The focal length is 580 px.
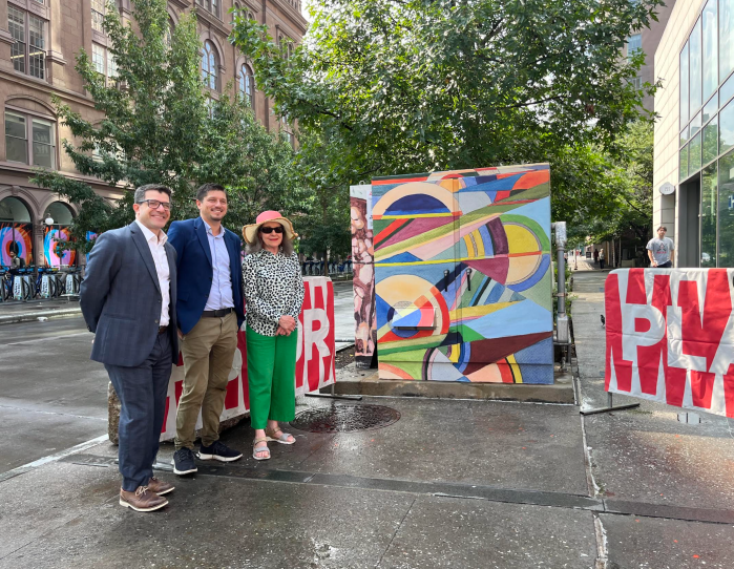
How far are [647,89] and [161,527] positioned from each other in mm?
9508

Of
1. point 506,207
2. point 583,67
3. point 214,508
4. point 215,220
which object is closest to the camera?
point 214,508

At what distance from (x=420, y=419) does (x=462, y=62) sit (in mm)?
4559

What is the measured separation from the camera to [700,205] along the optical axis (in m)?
18.2

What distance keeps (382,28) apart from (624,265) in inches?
1736

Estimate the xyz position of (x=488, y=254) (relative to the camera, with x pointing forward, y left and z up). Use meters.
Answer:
(5.99, -1.27, 0.31)

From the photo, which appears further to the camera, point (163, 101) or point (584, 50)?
point (163, 101)

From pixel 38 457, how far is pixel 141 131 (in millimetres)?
16049

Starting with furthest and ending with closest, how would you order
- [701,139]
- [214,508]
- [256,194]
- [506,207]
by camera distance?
1. [256,194]
2. [701,139]
3. [506,207]
4. [214,508]

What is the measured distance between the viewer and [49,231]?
2767cm

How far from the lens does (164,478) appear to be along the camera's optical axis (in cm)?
407

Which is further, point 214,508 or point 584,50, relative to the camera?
point 584,50

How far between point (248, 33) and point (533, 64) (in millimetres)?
4248

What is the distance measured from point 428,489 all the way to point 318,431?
5.27 ft

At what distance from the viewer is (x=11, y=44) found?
26.0m

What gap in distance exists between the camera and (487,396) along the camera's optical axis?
598 centimetres

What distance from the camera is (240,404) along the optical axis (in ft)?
17.0

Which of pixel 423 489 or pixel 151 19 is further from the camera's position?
pixel 151 19

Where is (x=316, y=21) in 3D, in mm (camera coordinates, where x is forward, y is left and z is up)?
(9141, 800, 4174)

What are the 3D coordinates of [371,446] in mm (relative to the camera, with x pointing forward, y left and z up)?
(4594, -33, -1294)

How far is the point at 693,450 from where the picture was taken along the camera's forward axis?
14.1 ft

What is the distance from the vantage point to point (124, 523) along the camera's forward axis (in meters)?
3.36

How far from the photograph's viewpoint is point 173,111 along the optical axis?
61.3 ft
